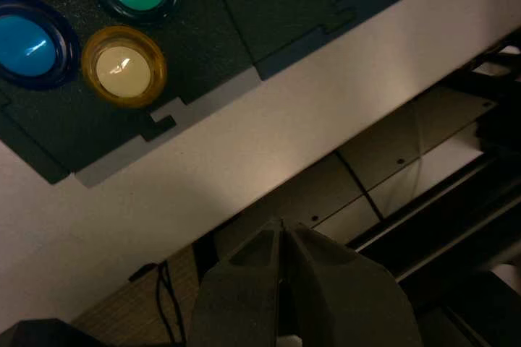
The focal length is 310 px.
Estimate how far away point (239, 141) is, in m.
0.26
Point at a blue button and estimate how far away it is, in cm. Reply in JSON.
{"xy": [22, 47], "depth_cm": 11.2}
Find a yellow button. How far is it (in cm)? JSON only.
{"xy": [122, 66], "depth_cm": 12.4}
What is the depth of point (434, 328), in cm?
27.2
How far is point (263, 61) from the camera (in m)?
0.15
